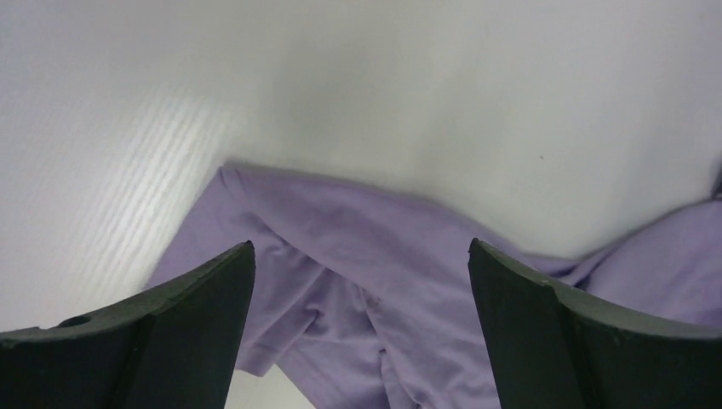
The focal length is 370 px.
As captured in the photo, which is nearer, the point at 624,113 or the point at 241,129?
the point at 241,129

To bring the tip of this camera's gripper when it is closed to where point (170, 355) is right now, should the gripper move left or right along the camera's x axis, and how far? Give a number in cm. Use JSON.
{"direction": "left", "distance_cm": 4.3}

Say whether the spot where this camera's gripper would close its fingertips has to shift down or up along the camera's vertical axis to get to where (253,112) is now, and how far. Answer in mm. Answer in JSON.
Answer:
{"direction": "up", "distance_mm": 80}

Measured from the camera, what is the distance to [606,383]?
0.065 metres

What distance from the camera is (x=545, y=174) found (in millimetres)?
321

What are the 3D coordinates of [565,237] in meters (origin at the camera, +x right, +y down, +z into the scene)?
(0.186, 0.029, 0.344)

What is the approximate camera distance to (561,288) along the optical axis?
96 mm

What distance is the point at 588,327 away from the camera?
0.070 metres

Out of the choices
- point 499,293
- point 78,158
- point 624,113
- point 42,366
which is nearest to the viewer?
point 42,366

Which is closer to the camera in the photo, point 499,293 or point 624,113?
point 499,293

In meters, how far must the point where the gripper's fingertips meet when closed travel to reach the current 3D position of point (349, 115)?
0.139

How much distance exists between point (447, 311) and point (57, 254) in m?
0.285

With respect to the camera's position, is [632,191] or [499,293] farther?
[632,191]

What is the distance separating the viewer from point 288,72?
0.797 ft

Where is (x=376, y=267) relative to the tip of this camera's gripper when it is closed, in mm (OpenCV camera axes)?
(10, 30, 143)

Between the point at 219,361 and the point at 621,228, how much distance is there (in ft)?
1.278

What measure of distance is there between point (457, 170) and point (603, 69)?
16.1 cm

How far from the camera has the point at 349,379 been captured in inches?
12.11

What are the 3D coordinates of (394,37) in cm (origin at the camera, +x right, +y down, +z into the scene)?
(1.9, -11.9, 25.8)

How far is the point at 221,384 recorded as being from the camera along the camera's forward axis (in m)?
0.113

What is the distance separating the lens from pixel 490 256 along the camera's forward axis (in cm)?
12.4

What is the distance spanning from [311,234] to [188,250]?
8.3 centimetres

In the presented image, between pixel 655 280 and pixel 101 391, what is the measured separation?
48.6 centimetres

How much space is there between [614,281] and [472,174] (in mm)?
206

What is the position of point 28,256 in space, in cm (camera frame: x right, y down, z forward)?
(-20.6, 3.0, 22.2)

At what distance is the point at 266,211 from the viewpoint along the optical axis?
25.8cm

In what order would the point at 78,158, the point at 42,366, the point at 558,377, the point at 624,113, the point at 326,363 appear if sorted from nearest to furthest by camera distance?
1. the point at 42,366
2. the point at 558,377
3. the point at 78,158
4. the point at 326,363
5. the point at 624,113
